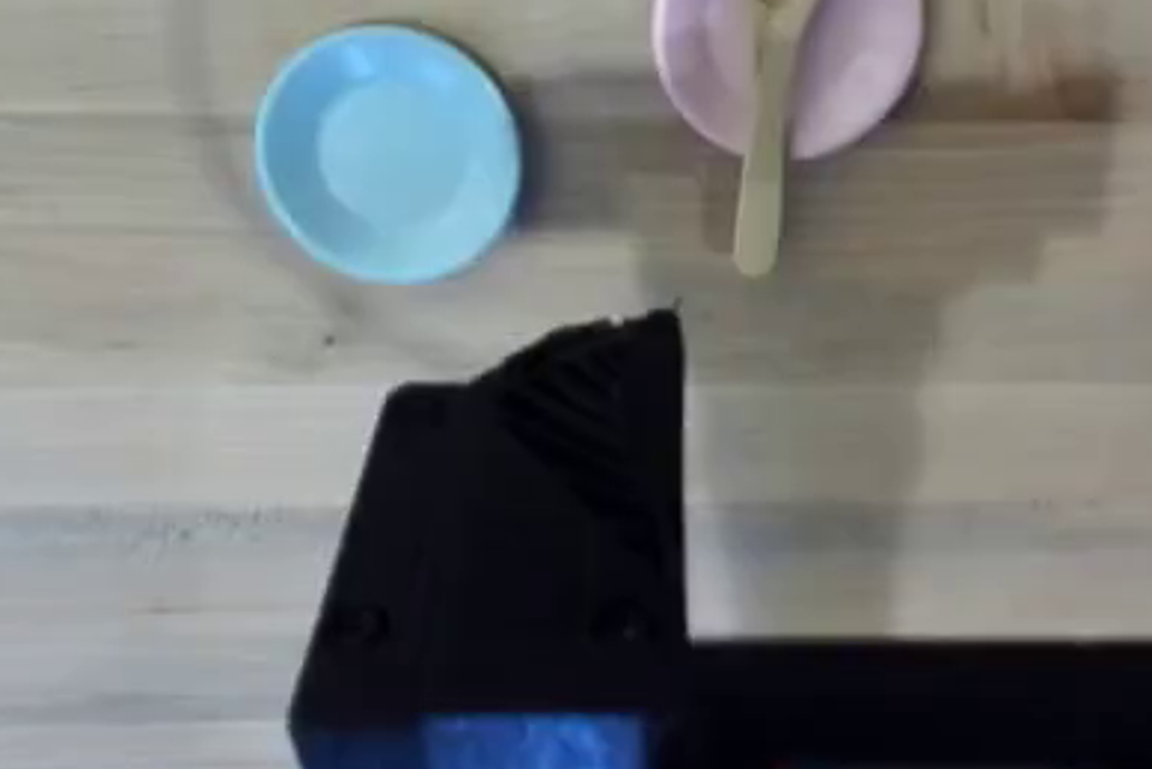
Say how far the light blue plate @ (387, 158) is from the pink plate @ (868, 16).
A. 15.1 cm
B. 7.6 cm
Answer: A
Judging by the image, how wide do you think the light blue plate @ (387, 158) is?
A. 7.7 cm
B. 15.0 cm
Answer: A
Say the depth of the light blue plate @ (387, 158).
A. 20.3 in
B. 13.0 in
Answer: B
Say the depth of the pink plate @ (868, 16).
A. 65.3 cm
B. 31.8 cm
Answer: B
